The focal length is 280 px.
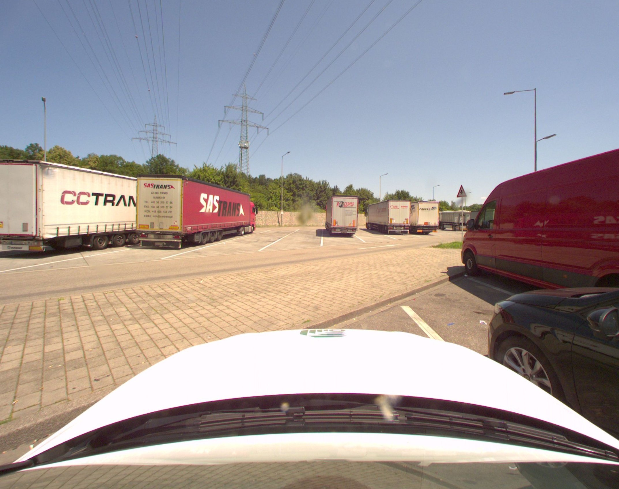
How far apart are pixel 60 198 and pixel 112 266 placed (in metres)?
4.95

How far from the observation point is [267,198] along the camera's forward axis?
171 ft

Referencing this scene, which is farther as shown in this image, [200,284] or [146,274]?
[146,274]

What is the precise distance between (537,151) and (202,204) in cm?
2601

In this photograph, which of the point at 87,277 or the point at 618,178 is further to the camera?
the point at 87,277

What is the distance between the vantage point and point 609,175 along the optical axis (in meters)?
3.72

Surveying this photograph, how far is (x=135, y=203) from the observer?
17331mm

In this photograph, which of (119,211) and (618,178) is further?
(119,211)

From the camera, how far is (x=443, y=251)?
12938 millimetres

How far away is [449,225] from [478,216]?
4413cm

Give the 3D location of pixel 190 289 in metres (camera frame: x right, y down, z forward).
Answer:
(-2.47, 0.92, 6.03)

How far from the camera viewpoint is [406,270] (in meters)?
8.28

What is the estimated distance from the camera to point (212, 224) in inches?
760

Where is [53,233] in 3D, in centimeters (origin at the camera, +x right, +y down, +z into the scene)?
(-1099, -50, 1241)

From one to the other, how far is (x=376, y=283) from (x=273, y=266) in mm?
4127

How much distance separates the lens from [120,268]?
9963 millimetres

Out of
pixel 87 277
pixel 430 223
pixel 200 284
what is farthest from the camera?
pixel 430 223

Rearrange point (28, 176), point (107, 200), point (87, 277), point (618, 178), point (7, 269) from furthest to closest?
point (107, 200), point (28, 176), point (7, 269), point (87, 277), point (618, 178)

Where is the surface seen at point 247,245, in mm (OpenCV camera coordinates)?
(-3935, 56, 18191)

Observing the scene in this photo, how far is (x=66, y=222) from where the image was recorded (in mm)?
13006

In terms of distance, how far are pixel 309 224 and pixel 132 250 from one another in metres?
39.4

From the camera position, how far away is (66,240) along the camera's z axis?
1312cm

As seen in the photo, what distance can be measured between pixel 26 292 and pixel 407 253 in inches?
473
